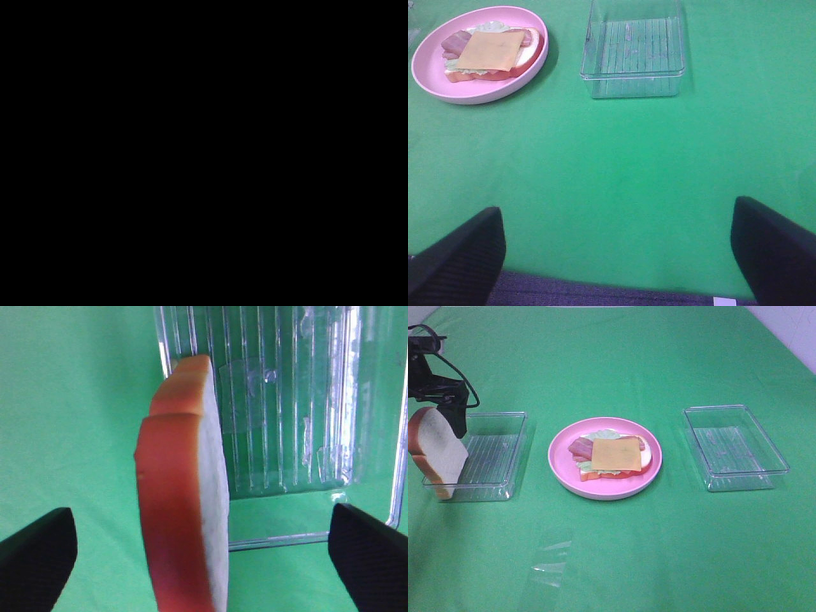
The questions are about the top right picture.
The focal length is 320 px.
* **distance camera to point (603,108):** 43 cm
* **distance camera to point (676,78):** 40 cm
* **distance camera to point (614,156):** 39 cm
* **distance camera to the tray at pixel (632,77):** 40 cm
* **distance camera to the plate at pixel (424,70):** 49 cm
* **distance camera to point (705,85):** 43 cm
